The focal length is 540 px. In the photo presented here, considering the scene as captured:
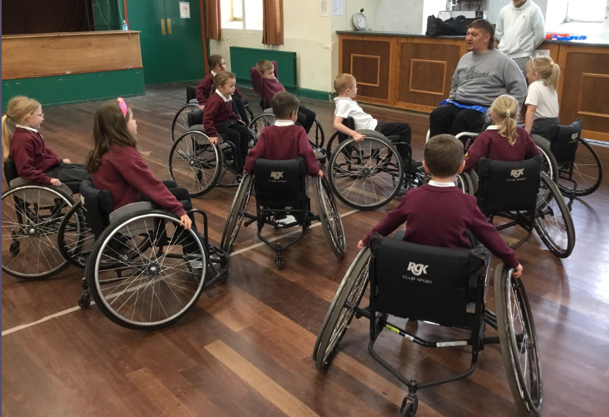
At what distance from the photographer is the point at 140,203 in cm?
223

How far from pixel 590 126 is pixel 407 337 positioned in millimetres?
4323

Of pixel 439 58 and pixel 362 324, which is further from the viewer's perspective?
pixel 439 58

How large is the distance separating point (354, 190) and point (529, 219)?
142cm

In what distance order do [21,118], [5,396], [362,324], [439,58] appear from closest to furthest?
[5,396] < [362,324] < [21,118] < [439,58]

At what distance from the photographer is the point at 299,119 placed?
4320 millimetres

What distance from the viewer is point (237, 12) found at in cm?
927

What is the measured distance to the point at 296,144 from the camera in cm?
278

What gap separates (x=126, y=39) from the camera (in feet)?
25.8

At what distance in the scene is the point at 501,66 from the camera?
376 cm

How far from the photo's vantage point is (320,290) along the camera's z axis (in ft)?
8.44

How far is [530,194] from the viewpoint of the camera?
261 cm

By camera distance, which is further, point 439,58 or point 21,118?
point 439,58

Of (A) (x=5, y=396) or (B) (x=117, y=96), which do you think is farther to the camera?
(B) (x=117, y=96)

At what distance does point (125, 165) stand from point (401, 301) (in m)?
1.27

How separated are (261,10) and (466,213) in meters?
7.62

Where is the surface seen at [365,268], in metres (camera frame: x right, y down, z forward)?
(0.21, 0.20, 1.84)

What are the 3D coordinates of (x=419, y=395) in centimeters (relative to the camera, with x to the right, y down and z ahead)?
(40, 65, 186)

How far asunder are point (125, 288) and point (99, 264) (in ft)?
1.80

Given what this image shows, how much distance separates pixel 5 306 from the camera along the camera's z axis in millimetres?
2523

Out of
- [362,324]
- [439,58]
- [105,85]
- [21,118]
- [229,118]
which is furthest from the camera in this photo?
[105,85]

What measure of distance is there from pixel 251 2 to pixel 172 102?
225cm

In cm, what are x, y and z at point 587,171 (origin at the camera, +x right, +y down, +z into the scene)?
(223, -29, 423)
